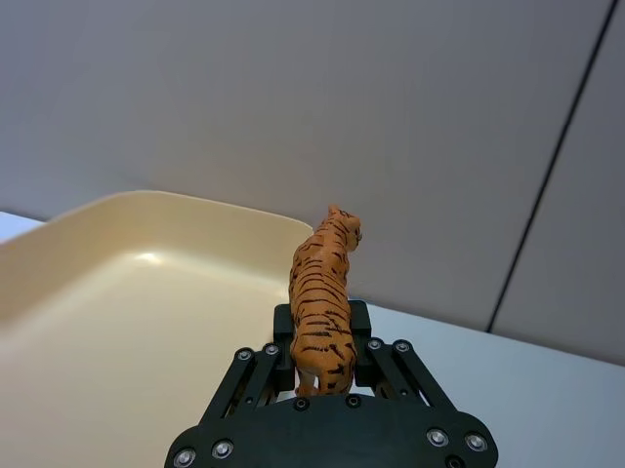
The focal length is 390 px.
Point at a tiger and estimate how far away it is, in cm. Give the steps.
Pixel: (324, 292)
Edges: (289, 300), (348, 302)
Size in the image = sqrt((348 - 289)^2 + (302 - 300)^2) = 59 px
Actual size: about 2.4 cm
Distance from the camera = focal length * actual size / size in the image = 390 * 2.4 / 59 = 15.9 cm
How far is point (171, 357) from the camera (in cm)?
32.5
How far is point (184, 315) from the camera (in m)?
0.368
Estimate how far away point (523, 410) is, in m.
0.316
